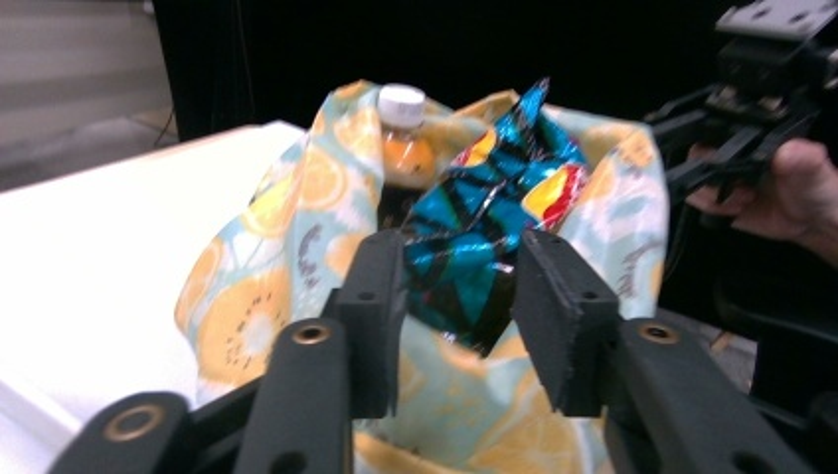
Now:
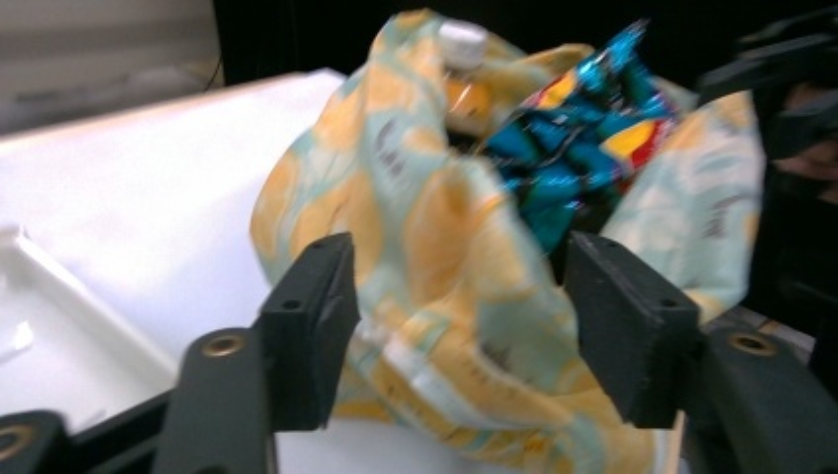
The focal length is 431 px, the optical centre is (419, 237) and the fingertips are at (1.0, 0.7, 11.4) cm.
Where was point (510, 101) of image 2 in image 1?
[450, 152]
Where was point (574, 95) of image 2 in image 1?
[496, 150]
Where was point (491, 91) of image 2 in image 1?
[432, 144]
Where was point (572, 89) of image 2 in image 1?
[493, 145]
